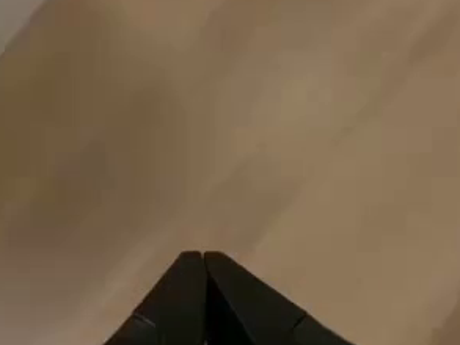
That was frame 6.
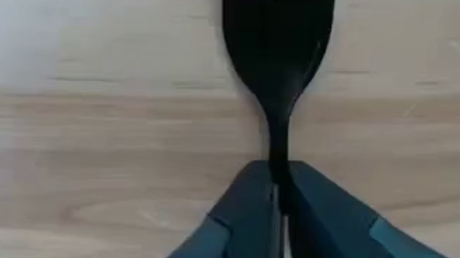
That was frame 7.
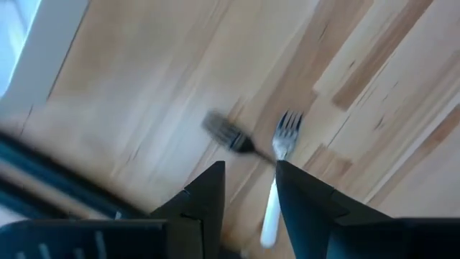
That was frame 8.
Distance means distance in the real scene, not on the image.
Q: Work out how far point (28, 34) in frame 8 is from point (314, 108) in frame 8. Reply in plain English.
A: Straight-line distance, point (28, 34) in frame 8 to point (314, 108) in frame 8: 25.5 centimetres.
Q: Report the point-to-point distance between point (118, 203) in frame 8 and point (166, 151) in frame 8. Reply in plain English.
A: A string stretched from point (118, 203) in frame 8 to point (166, 151) in frame 8 would measure 8.4 centimetres.
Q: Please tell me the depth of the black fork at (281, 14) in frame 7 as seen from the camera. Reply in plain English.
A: The distance between the lens and the black fork at (281, 14) in frame 7 is 9.3 centimetres.
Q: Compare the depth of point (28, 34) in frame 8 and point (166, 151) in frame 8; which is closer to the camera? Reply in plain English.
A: Comparing how far point (28, 34) in frame 8 and point (166, 151) in frame 8 are from the camera, the nearer is point (28, 34) in frame 8.
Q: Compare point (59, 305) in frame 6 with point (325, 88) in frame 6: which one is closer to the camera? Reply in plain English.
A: Of point (59, 305) in frame 6 and point (325, 88) in frame 6, the camera is closer to point (59, 305) in frame 6.
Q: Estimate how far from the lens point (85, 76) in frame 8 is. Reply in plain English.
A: Point (85, 76) in frame 8 has a depth from the camera of 23.9 centimetres.
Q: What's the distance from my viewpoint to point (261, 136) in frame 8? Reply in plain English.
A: The depth of point (261, 136) in frame 8 is 24.7 centimetres.
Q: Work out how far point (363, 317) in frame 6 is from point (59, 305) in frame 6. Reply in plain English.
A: Straight-line distance, point (363, 317) in frame 6 to point (59, 305) in frame 6: 11.2 centimetres.
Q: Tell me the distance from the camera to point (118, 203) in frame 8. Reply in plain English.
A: Looking through the camera, point (118, 203) in frame 8 is about 26.5 centimetres away.
